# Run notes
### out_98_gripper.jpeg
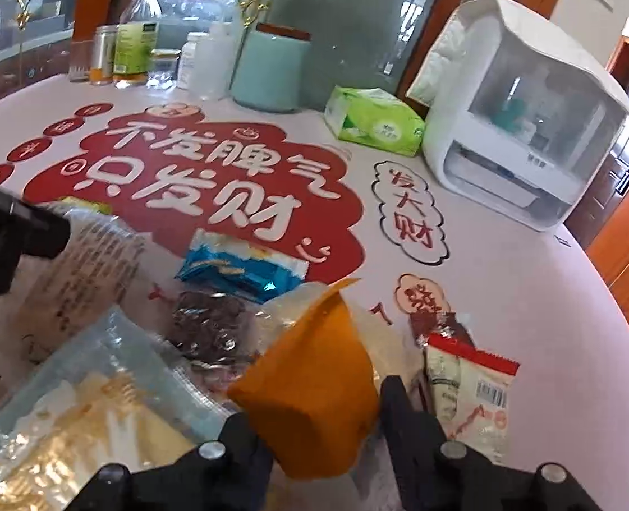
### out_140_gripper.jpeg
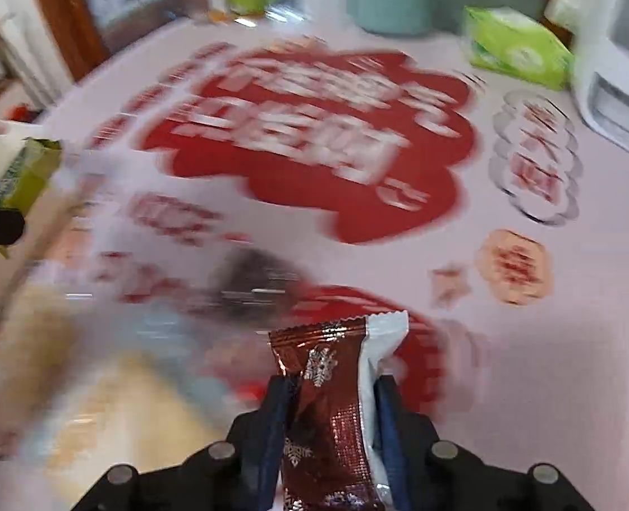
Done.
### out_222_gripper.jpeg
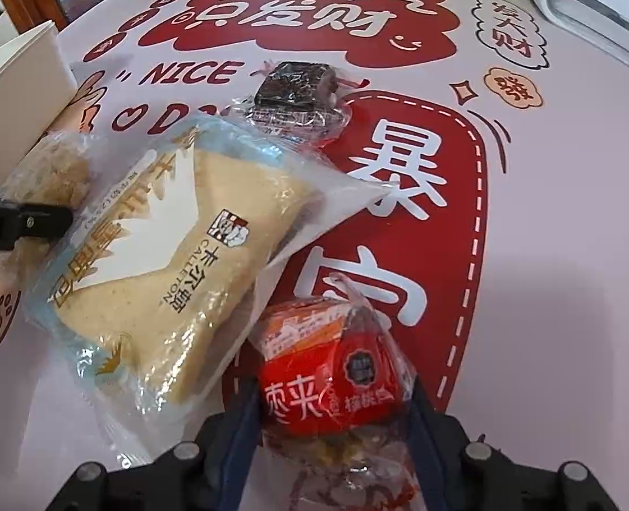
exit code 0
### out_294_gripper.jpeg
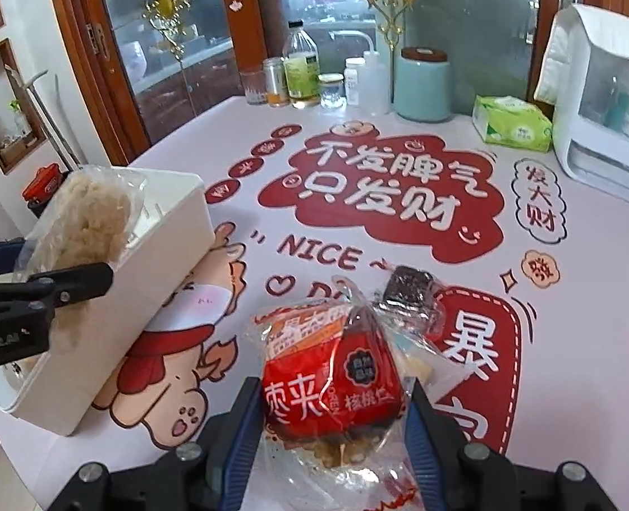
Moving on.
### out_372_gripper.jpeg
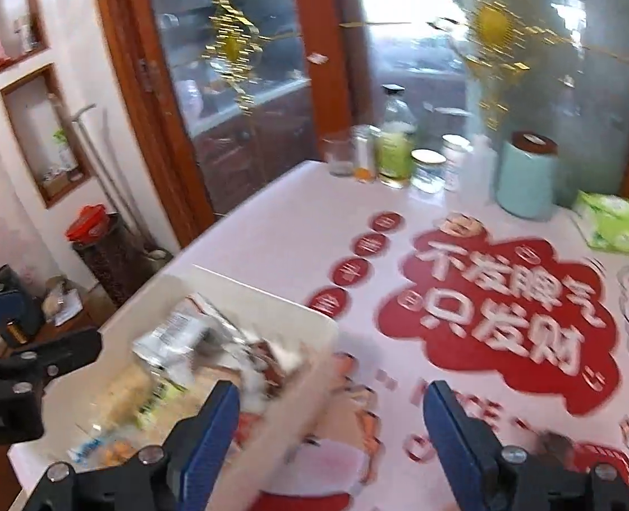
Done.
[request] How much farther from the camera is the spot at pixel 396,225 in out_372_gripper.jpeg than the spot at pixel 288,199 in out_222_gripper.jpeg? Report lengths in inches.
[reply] 16.6 inches.
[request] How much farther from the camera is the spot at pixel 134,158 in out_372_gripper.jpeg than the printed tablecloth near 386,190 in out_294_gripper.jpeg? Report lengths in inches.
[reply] 30.9 inches.
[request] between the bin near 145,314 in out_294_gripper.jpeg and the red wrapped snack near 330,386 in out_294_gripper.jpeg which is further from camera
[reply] The bin.
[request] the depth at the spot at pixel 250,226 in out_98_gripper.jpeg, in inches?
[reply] 10.4 inches.
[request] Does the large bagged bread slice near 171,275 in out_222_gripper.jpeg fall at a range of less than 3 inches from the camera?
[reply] Nope.
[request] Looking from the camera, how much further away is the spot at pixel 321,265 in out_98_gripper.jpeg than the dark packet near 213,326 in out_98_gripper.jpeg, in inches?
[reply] 3.4 inches.
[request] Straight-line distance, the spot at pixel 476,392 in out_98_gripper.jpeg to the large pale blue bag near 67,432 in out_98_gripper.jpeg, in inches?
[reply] 7.6 inches.
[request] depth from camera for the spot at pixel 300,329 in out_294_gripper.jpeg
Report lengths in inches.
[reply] 4.3 inches.
